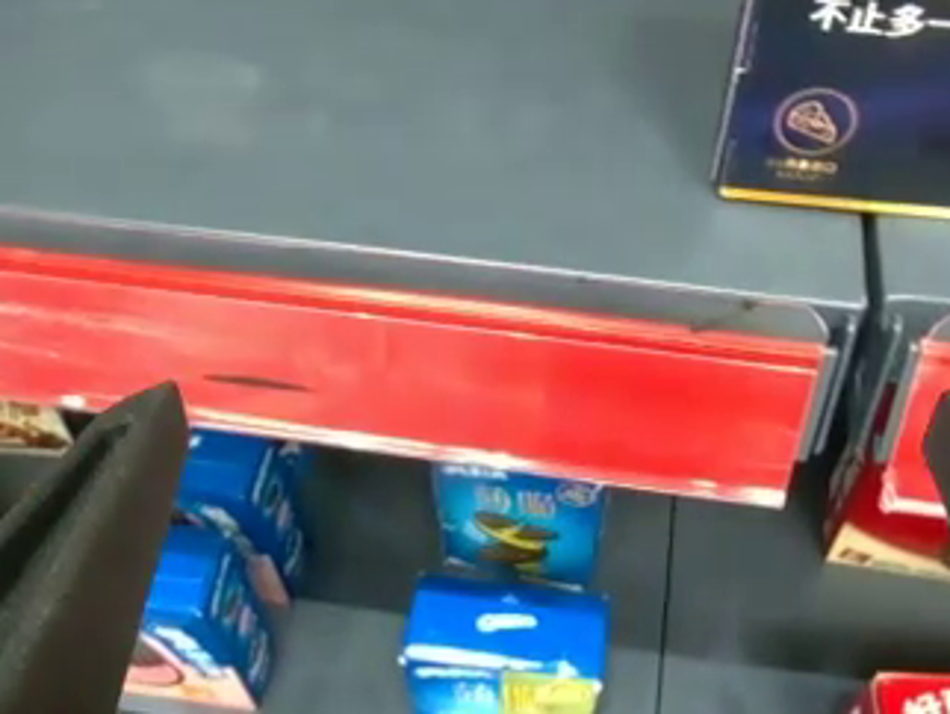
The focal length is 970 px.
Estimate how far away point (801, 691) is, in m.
0.579
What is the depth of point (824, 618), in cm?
60.3
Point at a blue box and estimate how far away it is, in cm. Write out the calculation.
Position in the image: (508, 641)
Endpoints: (402, 651), (600, 682)
Span in pixels = √((600 - 402)² + (682 - 651)²) = 200 px
Physical span ≈ 9.8 cm
Depth = focal length · physical span / span in pixels = 970 · 9.8 / 200 = 47.5 cm
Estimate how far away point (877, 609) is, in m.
0.604
